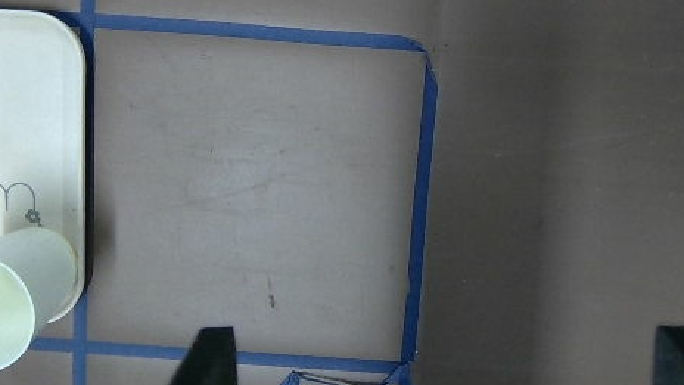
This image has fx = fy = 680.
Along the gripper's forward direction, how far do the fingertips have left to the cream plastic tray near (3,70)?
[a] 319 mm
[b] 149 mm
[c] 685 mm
a
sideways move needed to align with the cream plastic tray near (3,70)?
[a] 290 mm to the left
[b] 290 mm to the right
a
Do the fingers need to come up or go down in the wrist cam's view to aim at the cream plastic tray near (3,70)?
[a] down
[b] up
b
